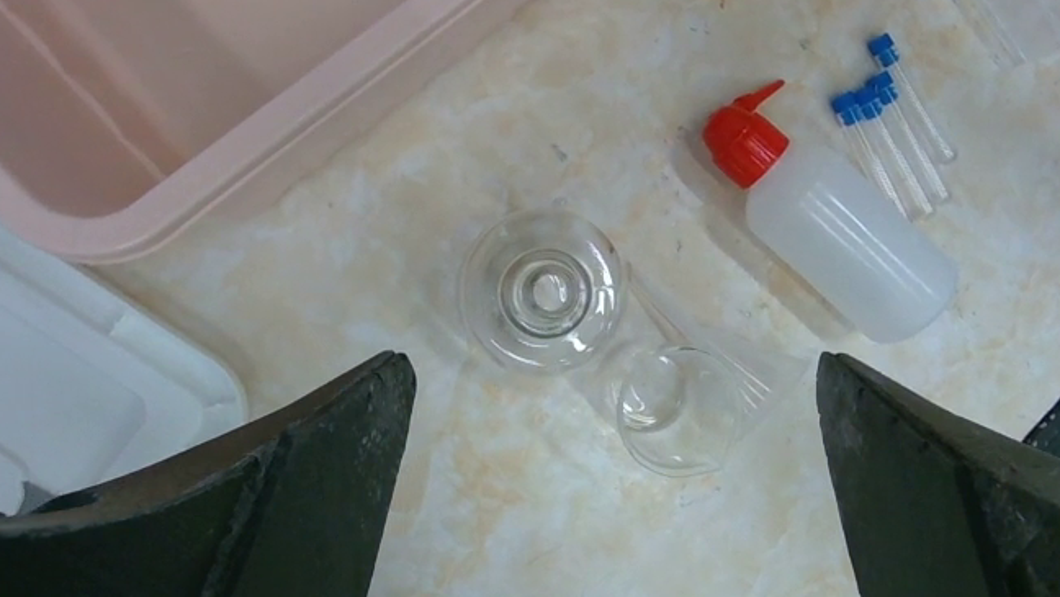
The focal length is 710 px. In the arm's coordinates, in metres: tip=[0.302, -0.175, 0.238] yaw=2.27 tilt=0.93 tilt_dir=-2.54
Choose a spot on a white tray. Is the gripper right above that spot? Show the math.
White tray: at (5, 395)
Spot straight below the gripper: (562, 343)
Offset right in the image ~ -0.256 m
Offset up in the image ~ -0.024 m
Image right, in the arm's axes = (cos(yaw), sin(yaw)) = (cos(2.27), sin(2.27)) = (-0.644, 0.765)
Image up, in the arm's axes = (-sin(yaw), cos(yaw)) = (-0.765, -0.644)
Move = offset right * image right + offset up * image up = -0.256 * (-0.644, 0.765) + (-0.024) * (-0.765, -0.644) = (0.183, -0.180) m
New position = tip + move = (0.302, -0.175) + (0.183, -0.180) = (0.485, -0.355) m
Length of the move = sqrt(0.183**2 + (-0.180)**2) = 0.257 m
Lined up (within 0.02 m)? 0.257 >= 0.02, so no
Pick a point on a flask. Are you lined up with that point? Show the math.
Flask: at (542, 288)
Spot straight below the gripper: (562, 343)
Offset right in the image ~ -0.010 m
Offset up in the image ~ 0.024 m
Image right, in the arm's axes = (cos(yaw), sin(yaw)) = (cos(2.27), sin(2.27)) = (-0.644, 0.765)
Image up, in the arm's axes = (-sin(yaw), cos(yaw)) = (-0.765, -0.644)
Move = offset right * image right + offset up * image up = -0.010 * (-0.644, 0.765) + 0.024 * (-0.765, -0.644) = (-0.012, -0.023) m
New position = tip + move = (0.302, -0.175) + (-0.012, -0.023) = (0.290, -0.198) m
Length of the move = sqrt((-0.012)**2 + (-0.023)**2) = 0.026 m
Lined up (within 0.02 m)? 0.026 >= 0.02, so no
